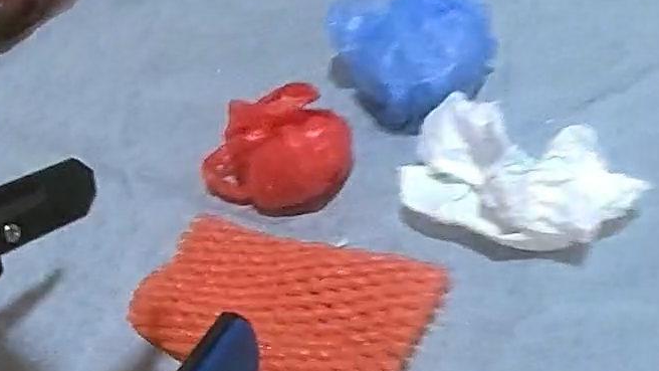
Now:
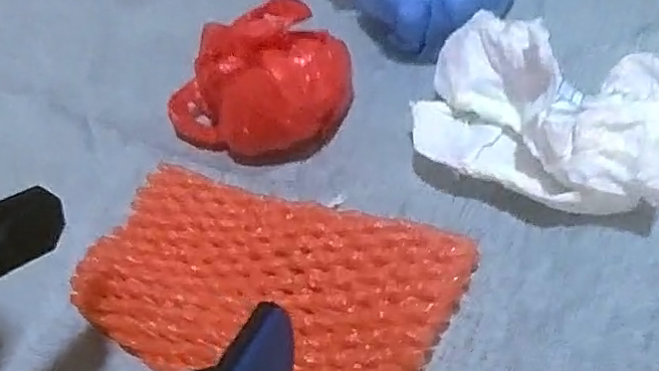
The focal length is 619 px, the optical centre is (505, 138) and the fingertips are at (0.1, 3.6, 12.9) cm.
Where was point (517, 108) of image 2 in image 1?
[480, 170]
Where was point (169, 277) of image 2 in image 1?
[212, 300]
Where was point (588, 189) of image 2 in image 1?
[531, 231]
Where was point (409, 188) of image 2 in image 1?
[398, 232]
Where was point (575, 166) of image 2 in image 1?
[521, 213]
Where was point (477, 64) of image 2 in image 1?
[449, 136]
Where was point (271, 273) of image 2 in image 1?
[293, 295]
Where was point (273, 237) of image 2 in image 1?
[294, 269]
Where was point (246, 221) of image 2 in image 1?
[272, 257]
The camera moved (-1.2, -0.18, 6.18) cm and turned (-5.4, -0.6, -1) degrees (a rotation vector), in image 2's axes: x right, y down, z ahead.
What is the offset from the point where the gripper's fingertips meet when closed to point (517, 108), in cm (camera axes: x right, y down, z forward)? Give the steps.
Match in image 1: (480, 170)
Lens distortion: small
With the camera's turn undone = (480, 170) rotated by (5.4, 0.6, 1) degrees = (486, 111)
Parallax in x = 486 - 517 = -31 px
Pixels from centre = 486 - 505 = -19 px
Depth = (focal length * move right - pixels from centre * move ahead) / parallax = (619 * (-1.2) - (-19) * 6.18) / (-31) = (-742.8 - (-117.42)) / (-31) = -625.38 / (-31) = 20.2 cm
Right of the camera = (x - centre x) * depth / focal length = (517 - 505) * 20.2 / 619 = 0.4 cm
Down from the camera = (y - centre y) * depth / focal length = (108 - 138) * 20.2 / 619 = -1.0 cm
Offset = (right, down, depth) - fingertips = (0.4, -1.0, 20.2) - (0.1, 3.6, 12.9) = (0.3, -4.6, 7.3) cm
Would closing now pinch that exact spot? no
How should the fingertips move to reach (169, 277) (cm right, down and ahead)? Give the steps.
Match in image 1: (212, 300)
Lens distortion: too large to triangulate
Depth by eye ≈ 17.1 cm
Right of the camera ≈ -10.6 cm
Down from the camera ≈ 4.4 cm
Offset = (right, down, depth) - fingertips = (-10.6, 4.4, 17.1) - (0.1, 3.6, 12.9) = (-10.7, 0.8, 4.2) cm
Would closing now pinch that exact spot? no
